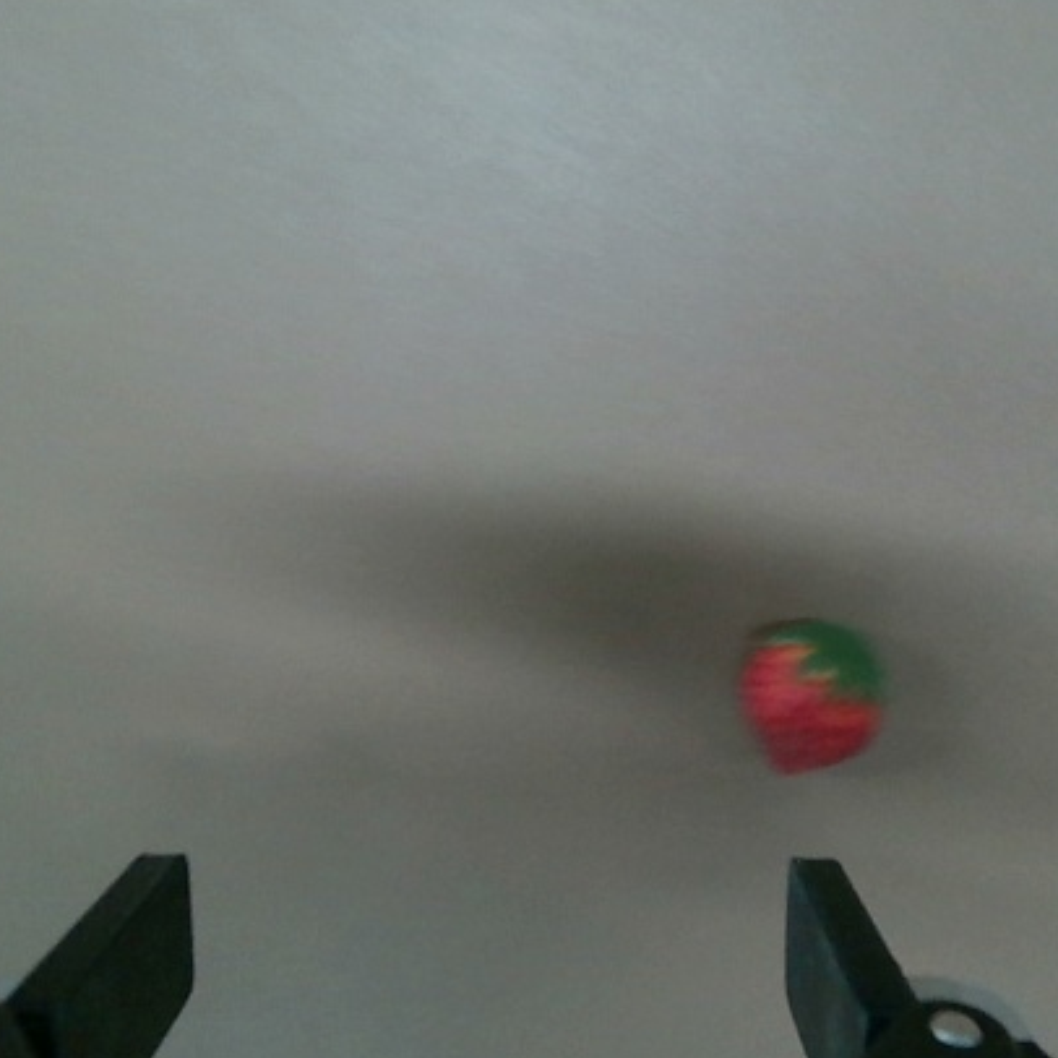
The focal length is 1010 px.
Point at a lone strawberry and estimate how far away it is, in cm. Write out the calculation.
Pixel: (811, 694)
Endpoints: (795, 620), (831, 764)
Size in the image = √((831 - 795)² + (764 - 620)²) = 148 px
Actual size ≈ 3.3 cm
Distance from the camera = focal length × actual size / size in the image = 1010 × 3.3 / 148 = 22.5 cm
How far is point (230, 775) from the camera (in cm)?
25.1
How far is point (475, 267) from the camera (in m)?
0.226
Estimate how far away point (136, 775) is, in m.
0.252
